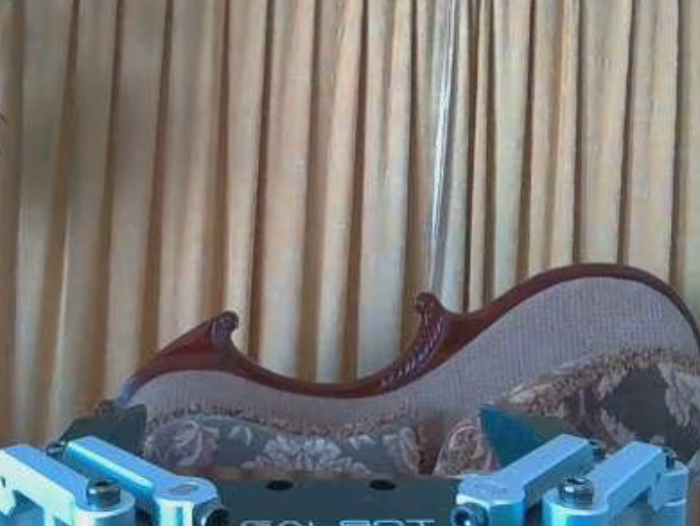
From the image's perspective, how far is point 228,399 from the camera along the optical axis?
6.001ft

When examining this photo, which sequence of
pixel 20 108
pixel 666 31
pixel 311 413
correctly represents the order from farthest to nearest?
pixel 666 31, pixel 20 108, pixel 311 413

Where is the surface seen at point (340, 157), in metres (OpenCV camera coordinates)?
(-0.039, -0.372, 2.490)

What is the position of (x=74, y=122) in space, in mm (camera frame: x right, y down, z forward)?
(-958, -488, 2372)

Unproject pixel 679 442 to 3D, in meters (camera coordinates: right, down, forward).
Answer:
(0.770, 0.422, 1.745)

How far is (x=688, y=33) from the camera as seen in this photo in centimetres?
271.1

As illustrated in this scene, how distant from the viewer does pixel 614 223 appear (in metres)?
2.669

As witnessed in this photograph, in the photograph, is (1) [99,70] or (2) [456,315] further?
(1) [99,70]

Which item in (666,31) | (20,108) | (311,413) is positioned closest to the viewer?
(311,413)

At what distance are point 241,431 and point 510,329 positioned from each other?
0.809 metres

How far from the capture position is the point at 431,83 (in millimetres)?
2541

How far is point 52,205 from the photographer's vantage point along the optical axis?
2.367 m

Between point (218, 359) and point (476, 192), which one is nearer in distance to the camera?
point (218, 359)

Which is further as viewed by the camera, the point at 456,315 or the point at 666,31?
the point at 666,31

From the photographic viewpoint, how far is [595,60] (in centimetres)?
266.9

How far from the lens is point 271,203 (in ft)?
8.071

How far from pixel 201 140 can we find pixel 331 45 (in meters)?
0.569

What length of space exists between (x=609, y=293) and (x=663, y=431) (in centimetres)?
42.8

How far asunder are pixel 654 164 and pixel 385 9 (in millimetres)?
1129

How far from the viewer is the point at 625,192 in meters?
2.689

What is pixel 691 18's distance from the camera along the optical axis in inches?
106.78

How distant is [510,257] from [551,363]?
2.423 feet

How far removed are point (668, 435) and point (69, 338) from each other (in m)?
1.852
